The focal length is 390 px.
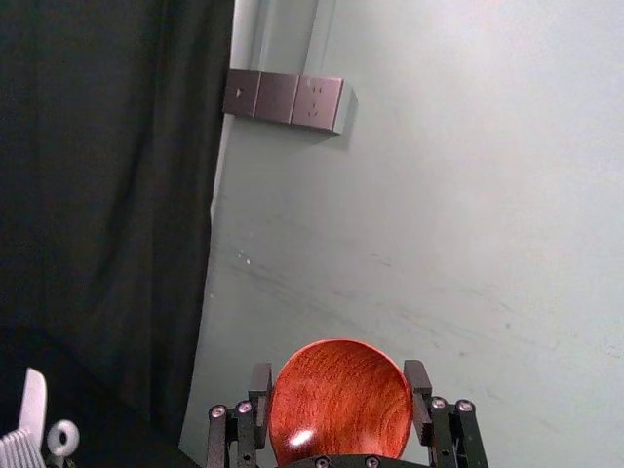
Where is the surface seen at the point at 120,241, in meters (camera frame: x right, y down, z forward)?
(-0.387, 0.013, 0.775)

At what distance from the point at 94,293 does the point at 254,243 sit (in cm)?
34.3

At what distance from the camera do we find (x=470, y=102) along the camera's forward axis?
0.571 meters

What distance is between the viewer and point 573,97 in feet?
1.658

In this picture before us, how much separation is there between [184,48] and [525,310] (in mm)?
740

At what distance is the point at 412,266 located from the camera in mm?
634

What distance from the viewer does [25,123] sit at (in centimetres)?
60.3

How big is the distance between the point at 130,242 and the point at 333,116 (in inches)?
19.07

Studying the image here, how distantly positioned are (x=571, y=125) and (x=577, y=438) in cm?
43.0

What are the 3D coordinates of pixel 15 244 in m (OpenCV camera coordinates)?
(-0.510, 0.016, 0.655)

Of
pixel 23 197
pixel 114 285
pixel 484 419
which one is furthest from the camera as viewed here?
pixel 114 285

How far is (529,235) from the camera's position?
1.783ft

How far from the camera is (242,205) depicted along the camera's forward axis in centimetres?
81.5

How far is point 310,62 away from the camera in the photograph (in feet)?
2.316

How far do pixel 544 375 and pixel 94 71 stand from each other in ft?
2.803

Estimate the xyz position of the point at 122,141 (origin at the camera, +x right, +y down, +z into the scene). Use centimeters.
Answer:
(-35.2, -17.3, 71.0)

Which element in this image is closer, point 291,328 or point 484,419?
point 484,419

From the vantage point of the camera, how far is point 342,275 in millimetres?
701

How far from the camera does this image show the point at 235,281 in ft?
2.745

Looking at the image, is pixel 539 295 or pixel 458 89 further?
pixel 458 89

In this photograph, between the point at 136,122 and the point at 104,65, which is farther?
the point at 136,122

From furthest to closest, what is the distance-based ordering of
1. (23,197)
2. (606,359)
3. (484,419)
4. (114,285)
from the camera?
1. (114,285)
2. (23,197)
3. (484,419)
4. (606,359)

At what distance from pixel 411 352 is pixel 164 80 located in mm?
671
